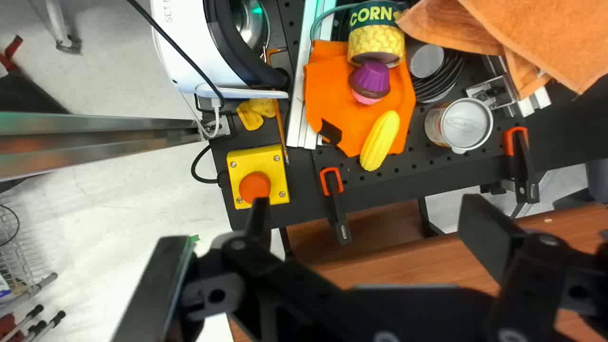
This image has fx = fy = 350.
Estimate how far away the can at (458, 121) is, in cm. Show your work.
Physical span ≈ 6.6 cm
Edges: (451, 102), (469, 150)
Apparent span = √((469 - 451)² + (150 - 102)²) = 51 px
Distance from the camera = focal length × physical span / apparent span = 350 × 6.6 / 51 = 45.3 cm
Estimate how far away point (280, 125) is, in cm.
49.6
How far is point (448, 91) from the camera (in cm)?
49.4
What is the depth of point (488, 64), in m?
0.486
